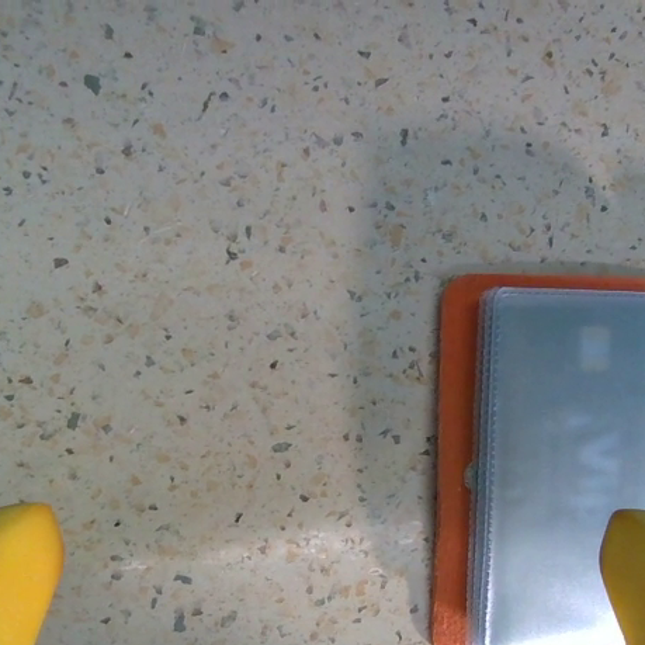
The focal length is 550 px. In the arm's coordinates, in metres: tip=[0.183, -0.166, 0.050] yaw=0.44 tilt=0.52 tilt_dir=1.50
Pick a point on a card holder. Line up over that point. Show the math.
Card holder: at (579, 368)
Spot straight below the gripper: (284, 473)
Offset right in the image ≈ 0.074 m
Offset up in the image ≈ 0.025 m
Image right, in the arm's axes = (cos(yaw), sin(yaw)) = (cos(0.44), sin(0.44)) = (0.905, 0.426)
Image up, in the arm's axes = (-sin(yaw), cos(yaw)) = (-0.426, 0.905)
Move = offset right × image right + offset up × image up = 0.074 × (0.905, 0.426) + 0.025 × (-0.426, 0.905) = (0.056, 0.054) m
Target = tip + move = (0.183, -0.166) + (0.056, 0.054) = (0.239, -0.112) m
Distance to move = √(0.056² + 0.054²) = 0.078 m
Already lined up (within 0.02 m)? 0.078 ≥ 0.02, so no
